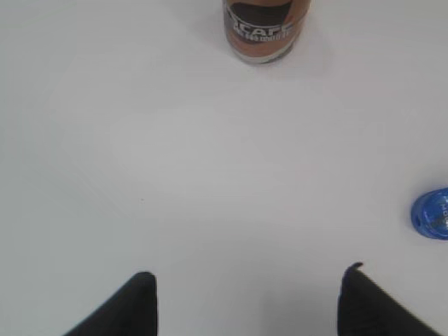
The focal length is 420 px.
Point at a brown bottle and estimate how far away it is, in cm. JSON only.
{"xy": [262, 27], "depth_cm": 25.9}
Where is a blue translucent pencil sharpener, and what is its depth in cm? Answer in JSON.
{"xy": [442, 213], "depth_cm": 29.8}
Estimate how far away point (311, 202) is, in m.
0.320
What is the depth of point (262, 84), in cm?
32.4
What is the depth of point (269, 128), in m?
0.323
